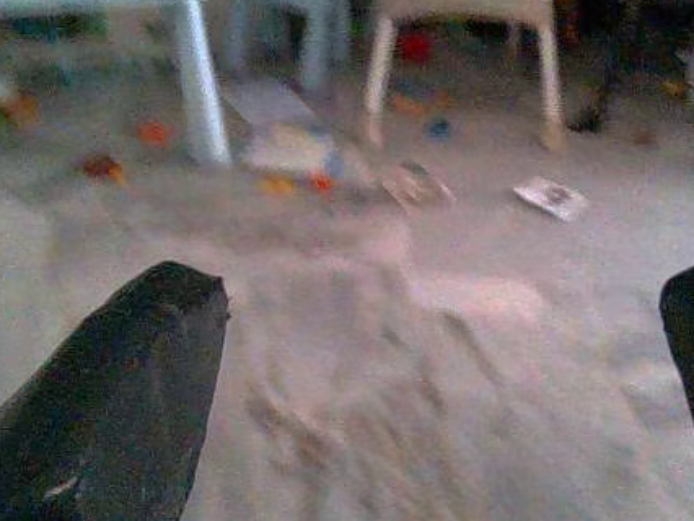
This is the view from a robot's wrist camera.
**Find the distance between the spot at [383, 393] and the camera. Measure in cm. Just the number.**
106.4

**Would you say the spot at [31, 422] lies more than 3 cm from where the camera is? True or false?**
True.

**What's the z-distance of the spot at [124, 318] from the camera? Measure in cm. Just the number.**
8.1

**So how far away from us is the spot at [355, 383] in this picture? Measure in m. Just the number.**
1.078

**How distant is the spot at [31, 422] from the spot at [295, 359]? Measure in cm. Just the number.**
106.2

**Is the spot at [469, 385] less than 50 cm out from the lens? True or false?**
False.

